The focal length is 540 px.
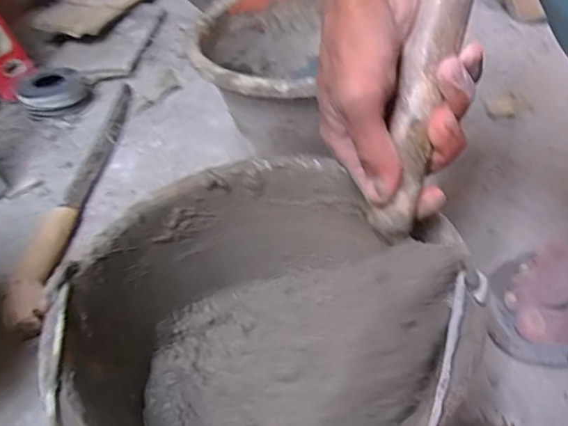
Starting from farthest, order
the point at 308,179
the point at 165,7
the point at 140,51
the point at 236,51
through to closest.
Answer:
the point at 165,7
the point at 140,51
the point at 236,51
the point at 308,179

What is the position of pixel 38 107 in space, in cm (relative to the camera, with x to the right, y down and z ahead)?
(-32.4, -14.0, 73.3)

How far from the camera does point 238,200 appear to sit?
40.3 cm

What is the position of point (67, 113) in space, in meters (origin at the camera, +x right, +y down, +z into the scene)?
(-0.291, -0.133, 0.743)

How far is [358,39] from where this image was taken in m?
0.27

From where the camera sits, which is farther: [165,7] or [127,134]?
[165,7]

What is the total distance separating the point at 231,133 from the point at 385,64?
440 millimetres

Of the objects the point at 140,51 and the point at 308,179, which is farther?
the point at 140,51

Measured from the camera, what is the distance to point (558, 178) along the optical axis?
57.7 cm

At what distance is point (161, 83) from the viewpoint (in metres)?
0.81

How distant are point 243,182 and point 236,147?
0.955 ft

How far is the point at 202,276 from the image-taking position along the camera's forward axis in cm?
41.4

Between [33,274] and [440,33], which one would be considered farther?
[33,274]

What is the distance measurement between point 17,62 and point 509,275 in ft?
2.31

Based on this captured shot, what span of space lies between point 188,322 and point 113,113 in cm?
43.3

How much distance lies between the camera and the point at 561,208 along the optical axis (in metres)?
0.54

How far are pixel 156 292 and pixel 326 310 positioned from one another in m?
0.16

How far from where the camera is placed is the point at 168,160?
0.67 meters

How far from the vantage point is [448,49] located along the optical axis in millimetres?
288

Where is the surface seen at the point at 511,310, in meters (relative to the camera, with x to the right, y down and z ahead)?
(0.190, 0.082, 0.441)

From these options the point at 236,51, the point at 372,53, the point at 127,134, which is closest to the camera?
the point at 372,53

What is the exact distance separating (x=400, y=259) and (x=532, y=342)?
0.21 meters

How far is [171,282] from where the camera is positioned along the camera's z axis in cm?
39.9
